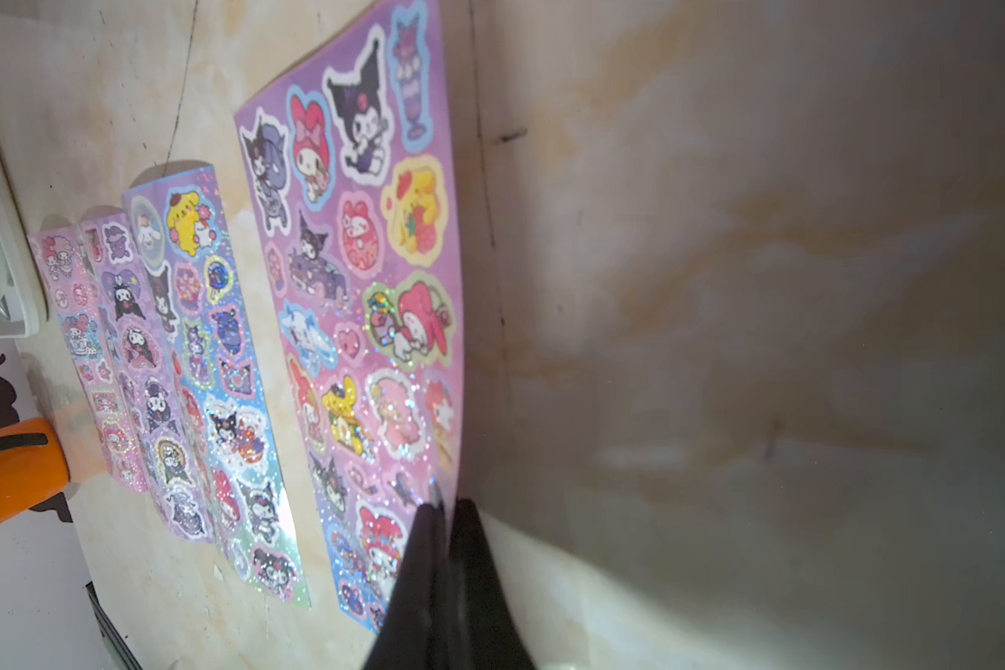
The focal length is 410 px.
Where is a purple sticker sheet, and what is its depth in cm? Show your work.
Position in the image: (171, 207)
Edge pixels: (166, 178), (269, 591)
Apparent span = √((269 − 166)² + (591 − 178)²) = 426 px
Actual span ≈ 16.8 cm
Distance from the camera = focal length × actual span ÷ apparent span = 410 × 16.8 ÷ 426 = 16.2 cm
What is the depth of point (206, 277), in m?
0.15
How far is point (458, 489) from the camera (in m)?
0.10
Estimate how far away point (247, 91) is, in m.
0.12
